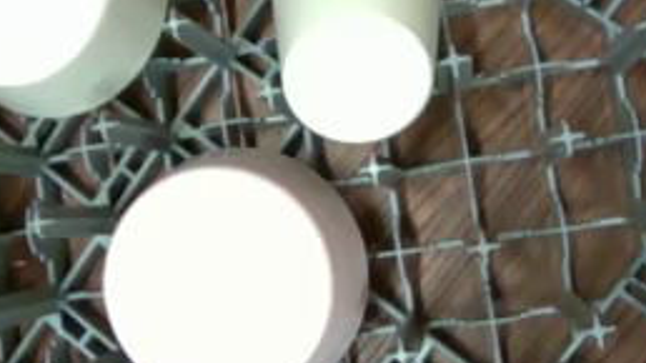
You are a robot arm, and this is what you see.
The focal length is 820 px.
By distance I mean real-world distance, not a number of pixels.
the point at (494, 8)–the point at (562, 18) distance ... 32 mm
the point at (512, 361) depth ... 395 mm
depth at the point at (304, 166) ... 377 mm
